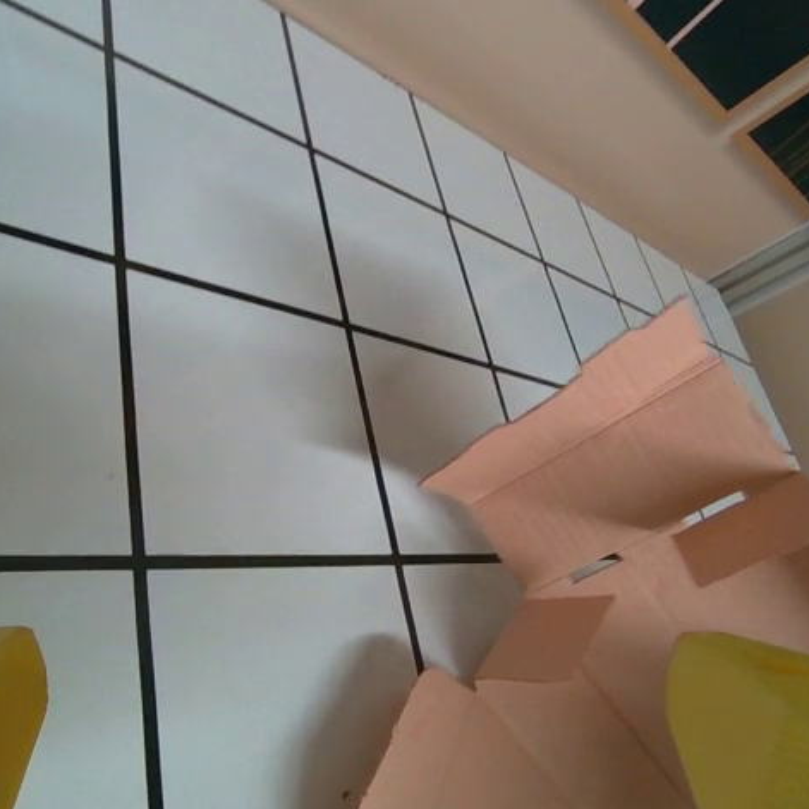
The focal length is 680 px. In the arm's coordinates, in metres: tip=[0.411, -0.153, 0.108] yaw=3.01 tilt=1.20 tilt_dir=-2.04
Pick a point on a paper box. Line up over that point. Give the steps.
Paper box: at (624, 498)
Going straight down, the gripper lands at: (78, 750)
Gap right in the image ≈ 0.137 m
Gap up in the image ≈ 0.083 m
Image right, in the arm's axes = (cos(yaw), sin(yaw)) = (cos(3.01), sin(3.01)) = (-0.991, 0.131)
Image up, in the arm's axes = (-sin(yaw), cos(yaw)) = (-0.131, -0.991)
Move = gap right × image right + gap up × image up = 0.137 × (-0.991, 0.131) + 0.083 × (-0.131, -0.991) = (-0.147, -0.064) m
New position = tip + move = (0.411, -0.153) + (-0.147, -0.064) = (0.264, -0.217) m
Distance to move = √((-0.147)² + (-0.064)²) = 0.160 m
Lined up before the move (within 0.02 m)? 0.160 ≥ 0.02, so no
